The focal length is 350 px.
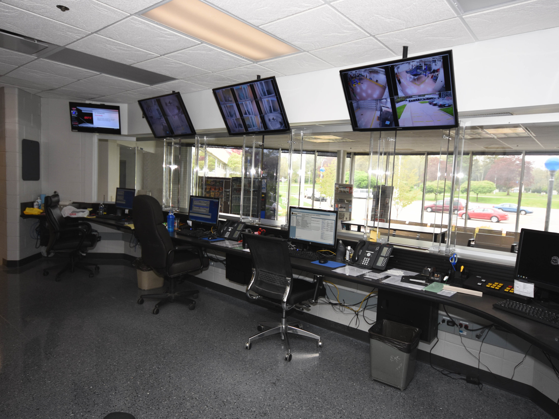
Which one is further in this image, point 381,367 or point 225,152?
point 225,152

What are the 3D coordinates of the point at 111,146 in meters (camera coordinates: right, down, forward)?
(-3.04, -1.14, 6.38)

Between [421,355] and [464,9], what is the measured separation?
2.71 m

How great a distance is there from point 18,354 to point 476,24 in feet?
14.2

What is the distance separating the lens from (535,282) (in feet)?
7.44

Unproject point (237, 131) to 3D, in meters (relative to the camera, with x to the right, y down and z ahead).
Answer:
(-0.54, -1.02, 4.52)

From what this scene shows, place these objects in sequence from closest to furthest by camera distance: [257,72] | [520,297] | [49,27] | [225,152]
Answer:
[520,297] → [49,27] → [257,72] → [225,152]

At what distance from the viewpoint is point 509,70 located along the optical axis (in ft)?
8.36

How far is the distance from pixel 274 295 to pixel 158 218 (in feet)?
5.19

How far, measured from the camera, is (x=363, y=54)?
311 cm

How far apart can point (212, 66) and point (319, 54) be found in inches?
46.6

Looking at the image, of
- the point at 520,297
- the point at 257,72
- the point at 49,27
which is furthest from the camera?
the point at 257,72

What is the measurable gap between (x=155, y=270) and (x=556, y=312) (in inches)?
143

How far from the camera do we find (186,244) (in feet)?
15.3

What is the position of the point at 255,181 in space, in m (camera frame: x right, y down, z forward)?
(-0.32, -0.38, 4.70)

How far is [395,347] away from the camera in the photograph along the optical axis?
252 centimetres

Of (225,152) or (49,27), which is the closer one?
(49,27)

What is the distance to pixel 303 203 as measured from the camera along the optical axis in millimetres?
5831

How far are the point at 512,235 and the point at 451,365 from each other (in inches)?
57.4

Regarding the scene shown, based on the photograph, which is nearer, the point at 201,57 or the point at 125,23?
the point at 125,23

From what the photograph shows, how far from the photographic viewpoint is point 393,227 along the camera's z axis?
12.5 ft

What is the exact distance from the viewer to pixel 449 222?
305 centimetres

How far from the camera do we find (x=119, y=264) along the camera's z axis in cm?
602
